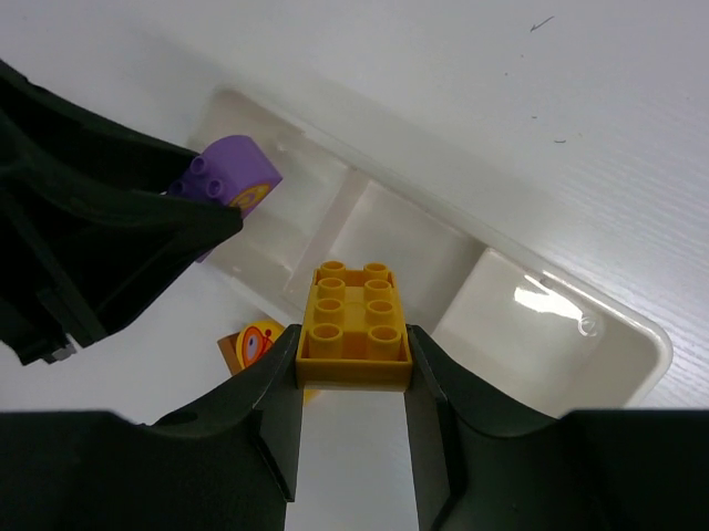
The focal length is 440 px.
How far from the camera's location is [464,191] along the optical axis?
26.4cm

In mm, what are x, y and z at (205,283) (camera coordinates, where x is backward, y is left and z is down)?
(-323, 117, 10)

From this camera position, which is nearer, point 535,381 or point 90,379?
point 535,381

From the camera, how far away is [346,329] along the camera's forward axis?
12.8cm

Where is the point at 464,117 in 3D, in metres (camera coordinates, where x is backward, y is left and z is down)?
(-0.262, -0.062, -0.092)

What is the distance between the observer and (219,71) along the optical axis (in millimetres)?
310

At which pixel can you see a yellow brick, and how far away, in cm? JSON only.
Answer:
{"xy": [352, 324], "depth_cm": 13.3}

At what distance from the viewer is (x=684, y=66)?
227mm

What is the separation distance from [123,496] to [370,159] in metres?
0.26

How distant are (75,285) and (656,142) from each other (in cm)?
28.0

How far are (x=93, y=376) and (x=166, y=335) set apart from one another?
87mm

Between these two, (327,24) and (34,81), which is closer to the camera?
(327,24)

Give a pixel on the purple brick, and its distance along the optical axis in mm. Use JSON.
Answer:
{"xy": [227, 177], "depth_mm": 206}

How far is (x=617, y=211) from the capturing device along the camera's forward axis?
240mm

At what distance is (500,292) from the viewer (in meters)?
0.26

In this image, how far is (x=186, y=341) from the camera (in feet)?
1.08

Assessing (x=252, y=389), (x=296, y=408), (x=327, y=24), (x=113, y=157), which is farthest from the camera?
(x=327, y=24)

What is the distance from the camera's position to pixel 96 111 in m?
0.35

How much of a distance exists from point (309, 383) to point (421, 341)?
3.3 centimetres
